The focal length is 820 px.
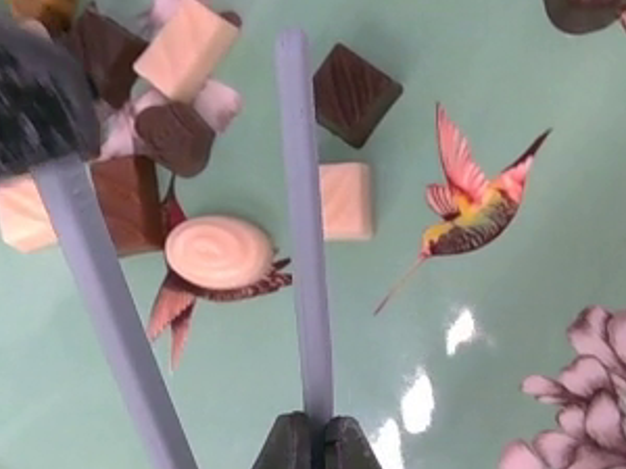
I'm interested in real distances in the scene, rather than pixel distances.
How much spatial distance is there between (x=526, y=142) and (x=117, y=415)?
178mm

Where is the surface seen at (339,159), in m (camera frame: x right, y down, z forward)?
(0.009, -0.026, 0.294)

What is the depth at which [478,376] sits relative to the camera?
27.4 centimetres

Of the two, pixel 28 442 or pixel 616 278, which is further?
pixel 28 442

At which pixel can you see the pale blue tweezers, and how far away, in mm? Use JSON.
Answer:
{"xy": [297, 192], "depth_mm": 134}

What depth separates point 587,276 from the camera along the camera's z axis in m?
0.27

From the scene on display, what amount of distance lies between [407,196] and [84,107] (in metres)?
0.19

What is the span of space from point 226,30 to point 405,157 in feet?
0.26

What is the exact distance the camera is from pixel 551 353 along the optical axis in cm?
27.0

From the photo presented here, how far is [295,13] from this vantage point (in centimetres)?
30.4

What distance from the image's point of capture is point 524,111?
281 millimetres

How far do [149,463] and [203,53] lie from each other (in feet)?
0.49

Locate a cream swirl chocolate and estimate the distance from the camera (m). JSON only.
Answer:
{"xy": [218, 249], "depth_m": 0.288}

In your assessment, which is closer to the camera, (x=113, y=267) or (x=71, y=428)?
(x=113, y=267)

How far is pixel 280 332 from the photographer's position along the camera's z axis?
29.2 centimetres

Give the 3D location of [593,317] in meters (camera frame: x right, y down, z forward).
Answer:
(0.093, 0.028, 0.268)

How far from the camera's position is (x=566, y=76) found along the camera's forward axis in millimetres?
279

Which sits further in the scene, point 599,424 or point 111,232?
point 111,232

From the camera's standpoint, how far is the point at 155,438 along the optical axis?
0.480 ft
